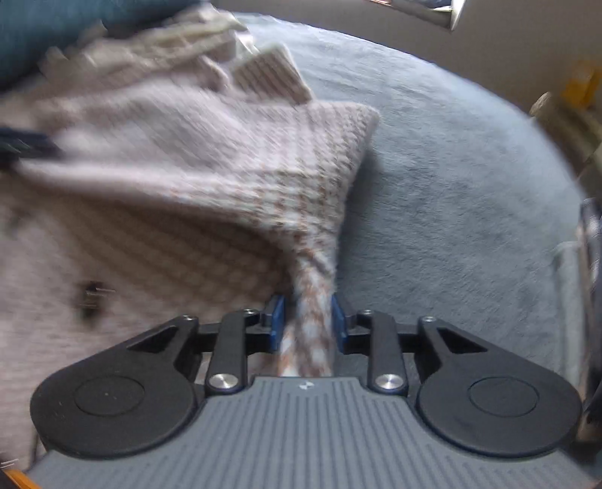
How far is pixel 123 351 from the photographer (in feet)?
0.218

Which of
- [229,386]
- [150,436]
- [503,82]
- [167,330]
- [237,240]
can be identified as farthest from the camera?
[503,82]

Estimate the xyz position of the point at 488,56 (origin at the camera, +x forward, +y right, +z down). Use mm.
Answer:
(1102, 1055, -1069)

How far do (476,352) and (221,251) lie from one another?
5.64 inches

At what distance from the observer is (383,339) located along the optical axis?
0.277 feet

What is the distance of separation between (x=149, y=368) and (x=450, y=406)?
0.076 meters

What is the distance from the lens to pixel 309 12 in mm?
1257

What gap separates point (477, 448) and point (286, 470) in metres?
0.037

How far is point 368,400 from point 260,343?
0.174 feet

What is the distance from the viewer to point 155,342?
0.081 m

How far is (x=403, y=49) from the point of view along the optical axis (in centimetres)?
127.1

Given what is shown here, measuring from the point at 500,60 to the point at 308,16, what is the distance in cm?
116.6

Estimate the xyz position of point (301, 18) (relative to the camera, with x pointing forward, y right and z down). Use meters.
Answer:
(1.286, -0.030, -1.325)

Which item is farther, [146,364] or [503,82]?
[503,82]

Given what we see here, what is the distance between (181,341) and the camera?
79 mm

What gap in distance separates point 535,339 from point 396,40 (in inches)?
65.60

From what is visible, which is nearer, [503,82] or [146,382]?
[146,382]

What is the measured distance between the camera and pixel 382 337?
8.6cm

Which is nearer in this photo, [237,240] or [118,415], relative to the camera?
[118,415]

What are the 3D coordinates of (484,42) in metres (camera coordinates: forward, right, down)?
(1.059, 1.017, -1.141)

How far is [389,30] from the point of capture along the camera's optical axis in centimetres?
122.8

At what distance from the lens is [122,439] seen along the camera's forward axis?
1.44 inches

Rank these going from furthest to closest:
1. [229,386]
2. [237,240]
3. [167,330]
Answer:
[237,240], [167,330], [229,386]
